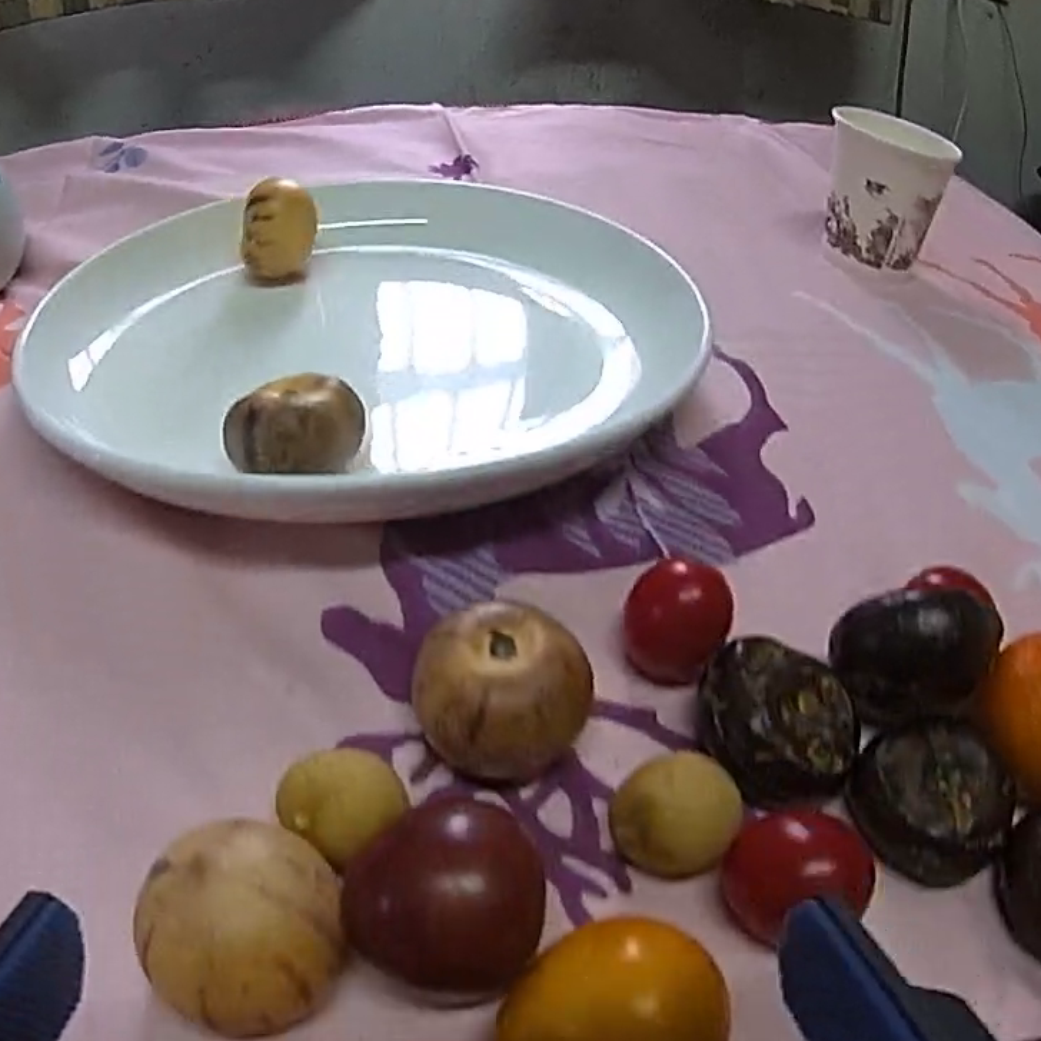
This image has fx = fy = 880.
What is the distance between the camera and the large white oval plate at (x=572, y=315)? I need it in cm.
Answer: 34.1 cm
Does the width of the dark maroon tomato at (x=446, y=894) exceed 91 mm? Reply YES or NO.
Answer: NO
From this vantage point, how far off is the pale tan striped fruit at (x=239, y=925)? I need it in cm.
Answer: 14.7 cm
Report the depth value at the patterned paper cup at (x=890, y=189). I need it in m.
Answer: 0.353 m
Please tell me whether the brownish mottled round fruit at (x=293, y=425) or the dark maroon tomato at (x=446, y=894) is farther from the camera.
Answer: The brownish mottled round fruit
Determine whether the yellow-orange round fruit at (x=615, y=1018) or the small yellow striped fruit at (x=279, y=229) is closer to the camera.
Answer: The yellow-orange round fruit
